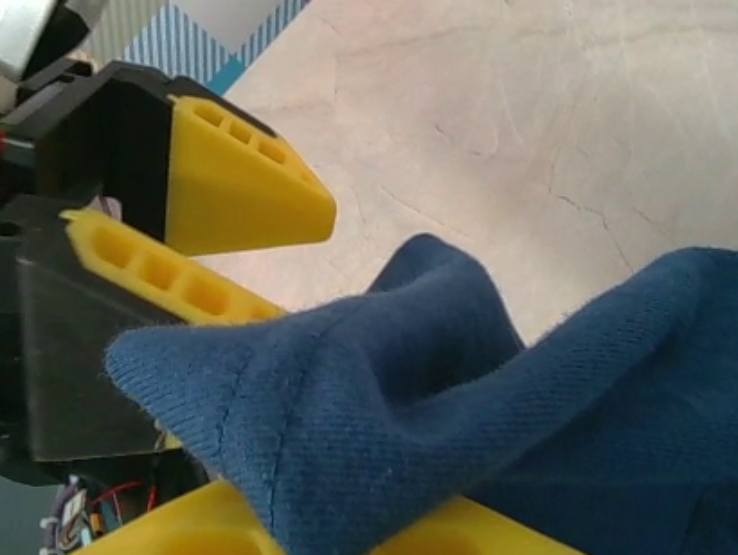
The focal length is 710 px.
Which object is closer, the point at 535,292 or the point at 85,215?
the point at 85,215

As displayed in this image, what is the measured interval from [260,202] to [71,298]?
0.096 m

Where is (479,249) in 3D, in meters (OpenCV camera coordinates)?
(0.062, -0.016, 0.408)

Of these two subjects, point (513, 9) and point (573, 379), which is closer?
point (573, 379)

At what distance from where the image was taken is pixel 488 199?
419 mm

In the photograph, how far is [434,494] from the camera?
0.072 metres

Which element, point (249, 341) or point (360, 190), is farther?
point (360, 190)

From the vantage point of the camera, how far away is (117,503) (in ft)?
1.514

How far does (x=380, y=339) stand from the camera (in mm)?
84

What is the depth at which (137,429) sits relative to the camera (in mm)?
157

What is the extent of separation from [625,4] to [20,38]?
1.227 feet

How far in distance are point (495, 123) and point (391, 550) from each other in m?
0.393

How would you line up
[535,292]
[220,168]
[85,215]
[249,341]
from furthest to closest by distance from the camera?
[535,292], [220,168], [85,215], [249,341]

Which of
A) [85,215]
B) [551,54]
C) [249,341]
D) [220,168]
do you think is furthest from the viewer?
[551,54]

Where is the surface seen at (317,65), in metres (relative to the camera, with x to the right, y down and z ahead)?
(-0.042, -0.173, 0.567)

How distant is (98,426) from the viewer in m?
0.157

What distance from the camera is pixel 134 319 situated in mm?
141

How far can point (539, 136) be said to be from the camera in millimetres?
417

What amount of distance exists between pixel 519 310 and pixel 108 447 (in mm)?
260

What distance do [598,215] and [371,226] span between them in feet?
0.477

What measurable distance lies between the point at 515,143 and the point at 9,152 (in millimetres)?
317

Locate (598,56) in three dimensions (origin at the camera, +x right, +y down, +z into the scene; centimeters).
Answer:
(13.3, -12.9, 41.6)

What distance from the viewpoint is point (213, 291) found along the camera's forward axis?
159 mm
